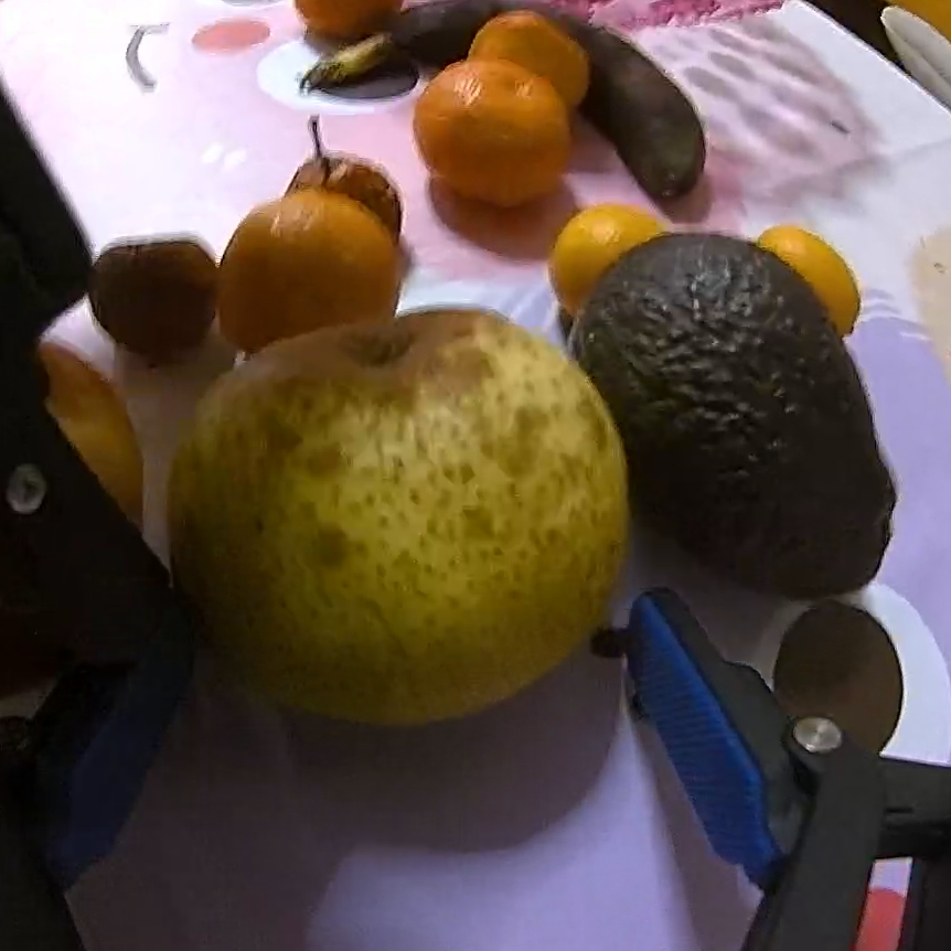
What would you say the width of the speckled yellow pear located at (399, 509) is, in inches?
Probably around 2.7 inches.

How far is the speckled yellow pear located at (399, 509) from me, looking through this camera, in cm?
It's about 8.1 centimeters away.

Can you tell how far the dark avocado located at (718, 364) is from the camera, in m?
The camera is 0.105 meters from the dark avocado located at (718, 364).

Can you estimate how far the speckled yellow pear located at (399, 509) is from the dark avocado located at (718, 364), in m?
I'd say 0.061 meters.

